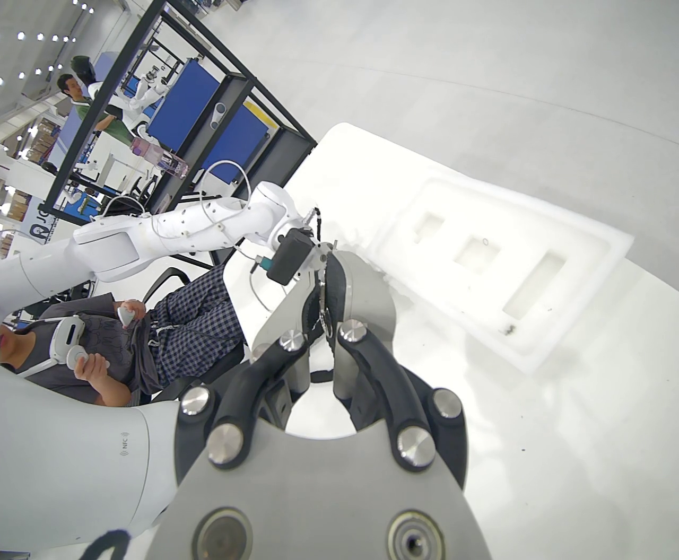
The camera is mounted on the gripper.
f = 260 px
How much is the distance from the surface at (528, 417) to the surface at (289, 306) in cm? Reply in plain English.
Best guess: 37.6cm.

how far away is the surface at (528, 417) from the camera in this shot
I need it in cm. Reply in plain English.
Roughly 30.1cm from the viewpoint.

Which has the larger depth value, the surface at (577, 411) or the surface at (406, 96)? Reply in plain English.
The surface at (406, 96) lies farther out.

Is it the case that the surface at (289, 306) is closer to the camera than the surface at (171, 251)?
yes

